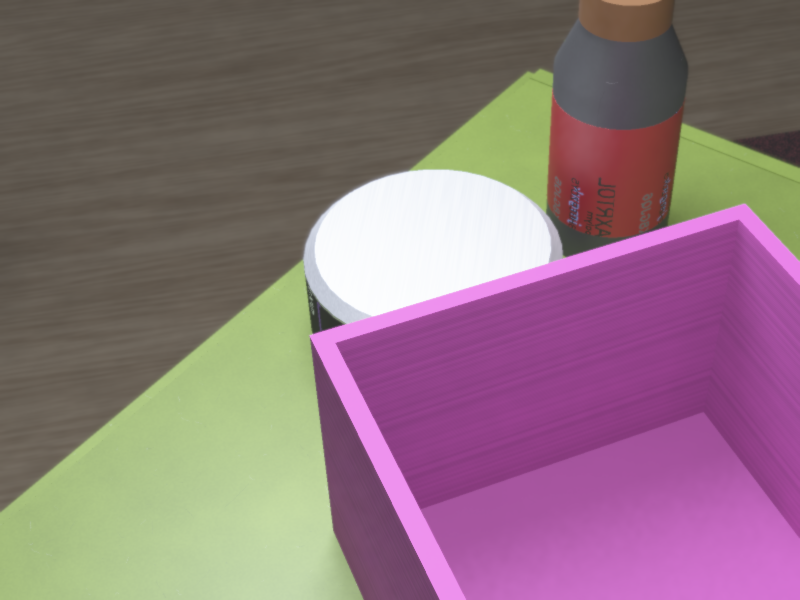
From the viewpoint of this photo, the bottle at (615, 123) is 1.4 ft away.
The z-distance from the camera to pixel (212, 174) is 7.6 ft.
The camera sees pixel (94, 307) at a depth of 6.8 ft.
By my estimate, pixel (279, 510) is 1.3 ft from the camera.
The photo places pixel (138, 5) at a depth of 9.0 ft.
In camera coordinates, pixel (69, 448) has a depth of 6.1 ft.
